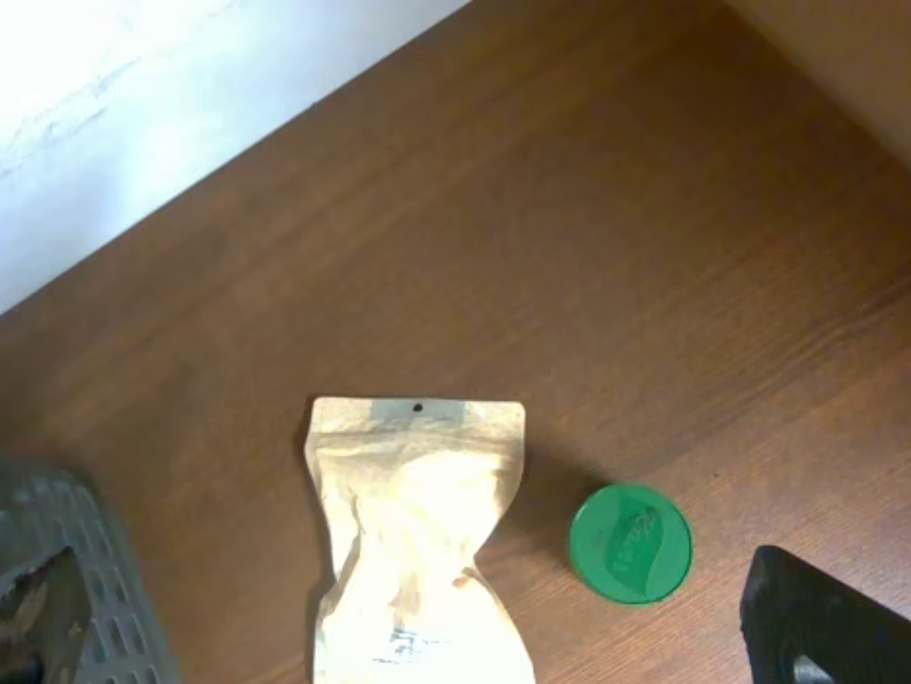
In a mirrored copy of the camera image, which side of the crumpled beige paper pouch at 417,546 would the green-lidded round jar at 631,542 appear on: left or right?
Left
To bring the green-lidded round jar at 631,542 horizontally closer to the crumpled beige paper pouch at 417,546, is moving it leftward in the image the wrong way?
No
